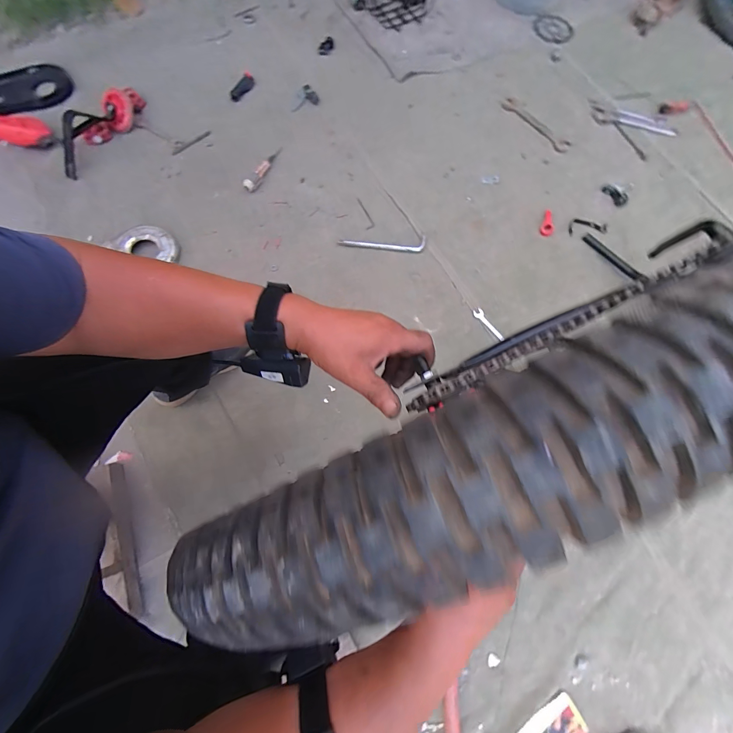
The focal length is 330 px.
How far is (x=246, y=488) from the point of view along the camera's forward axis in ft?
2.58

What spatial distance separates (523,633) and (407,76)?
5.167 ft

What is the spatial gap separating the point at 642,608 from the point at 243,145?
159.5 centimetres

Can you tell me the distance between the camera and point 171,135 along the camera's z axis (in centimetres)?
101.2

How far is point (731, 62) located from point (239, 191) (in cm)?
166.7

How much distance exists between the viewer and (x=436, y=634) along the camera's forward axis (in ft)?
0.81

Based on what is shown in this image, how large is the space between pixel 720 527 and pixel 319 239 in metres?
1.20

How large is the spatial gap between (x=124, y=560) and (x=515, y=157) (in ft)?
4.72

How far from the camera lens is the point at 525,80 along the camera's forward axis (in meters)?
1.07

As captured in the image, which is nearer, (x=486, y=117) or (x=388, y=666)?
(x=388, y=666)

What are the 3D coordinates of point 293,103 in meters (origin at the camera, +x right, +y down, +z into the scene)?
(-0.234, -0.844, 1.054)

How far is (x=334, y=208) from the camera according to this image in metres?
0.94

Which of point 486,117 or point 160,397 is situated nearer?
point 160,397

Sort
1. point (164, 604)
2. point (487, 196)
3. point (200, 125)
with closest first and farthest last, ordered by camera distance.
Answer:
point (164, 604) < point (487, 196) < point (200, 125)

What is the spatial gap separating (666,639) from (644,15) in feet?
6.01

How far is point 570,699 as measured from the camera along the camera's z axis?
2.166 ft

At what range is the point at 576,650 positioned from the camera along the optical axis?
67.4cm

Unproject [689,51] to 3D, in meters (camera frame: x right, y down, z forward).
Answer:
(1.084, -1.056, 1.101)

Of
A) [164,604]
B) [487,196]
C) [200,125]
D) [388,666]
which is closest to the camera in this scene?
[388,666]

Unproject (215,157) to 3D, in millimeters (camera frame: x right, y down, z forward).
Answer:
(-471, -652, 1021)

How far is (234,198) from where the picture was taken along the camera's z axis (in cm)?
95.4

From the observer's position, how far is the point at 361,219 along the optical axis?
3.075 ft
